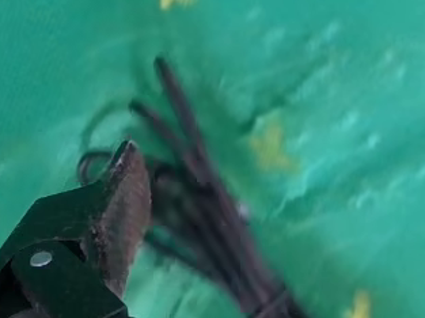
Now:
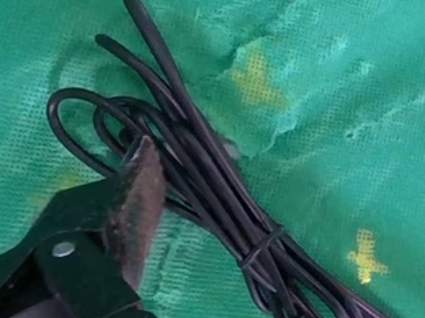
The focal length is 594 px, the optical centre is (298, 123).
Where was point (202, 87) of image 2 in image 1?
[221, 151]
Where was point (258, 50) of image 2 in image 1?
[276, 120]
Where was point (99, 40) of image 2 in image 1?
[131, 105]
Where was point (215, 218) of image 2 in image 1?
[225, 275]
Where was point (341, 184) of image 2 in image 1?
[343, 248]
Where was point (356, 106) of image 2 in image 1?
[361, 176]
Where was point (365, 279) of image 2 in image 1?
out of view
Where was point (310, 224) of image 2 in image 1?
[312, 285]
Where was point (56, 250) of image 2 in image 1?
on the gripper
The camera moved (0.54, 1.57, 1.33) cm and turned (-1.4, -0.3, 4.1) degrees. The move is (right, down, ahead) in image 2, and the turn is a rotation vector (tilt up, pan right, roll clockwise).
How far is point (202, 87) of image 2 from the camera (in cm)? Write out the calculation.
In image 1: (221, 151)
Lens distortion: small
With the camera's turn undone = (221, 151) rotated by (1.4, 0.3, -4.1) degrees = (226, 142)
Disparity in y = 142 − 87 = 55 px
Pixels from centre = 142 − 123 = 19 px
Depth = (focal length × move down − pixels from centre × move ahead) ÷ disparity = (594 × 1.57 − 19 × 1.33) ÷ 55 = (932.58 − 25.27) ÷ 55 = 907.31 ÷ 55 = 16.5 cm
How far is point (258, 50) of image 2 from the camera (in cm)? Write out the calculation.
In image 1: (276, 120)
Lens distortion: small
With the camera's turn undone = (276, 120) rotated by (1.4, 0.3, -4.1) degrees = (278, 107)
Disparity in y = 107 − 50 = 57 px
Pixels from centre = 107 − 123 = -16 px
Depth = (focal length × move down − pixels from centre × move ahead) ÷ disparity = (594 × 1.57 − (-16) × 1.33) ÷ 57 = (932.58 − (-21.28)) ÷ 57 = 953.86 ÷ 57 = 16.7 cm
